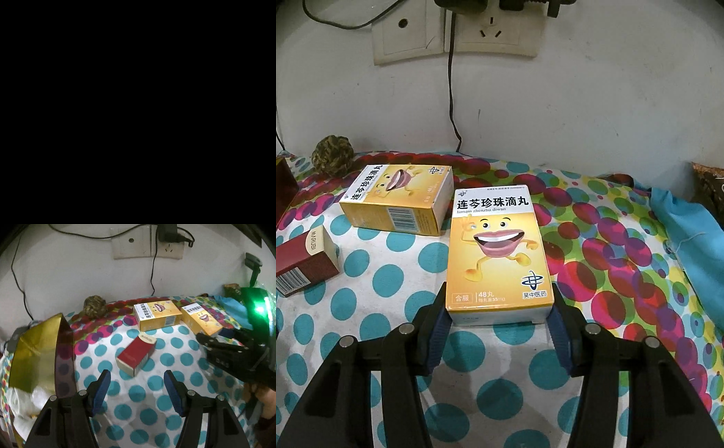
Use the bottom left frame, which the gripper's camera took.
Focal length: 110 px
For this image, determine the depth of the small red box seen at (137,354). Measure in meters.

Approximately 0.138 m.

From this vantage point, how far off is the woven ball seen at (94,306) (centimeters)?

Approximately 19.7 cm.

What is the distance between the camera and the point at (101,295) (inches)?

Approximately 10.0 in.

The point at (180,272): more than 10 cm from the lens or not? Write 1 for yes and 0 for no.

1

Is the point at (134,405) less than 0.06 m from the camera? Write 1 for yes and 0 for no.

0

